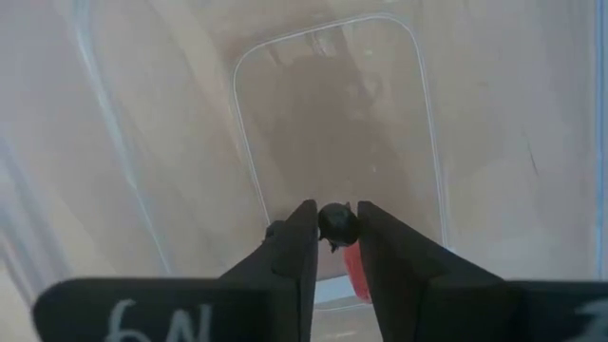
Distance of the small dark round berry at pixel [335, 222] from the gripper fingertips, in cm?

I estimate 0.8 cm.

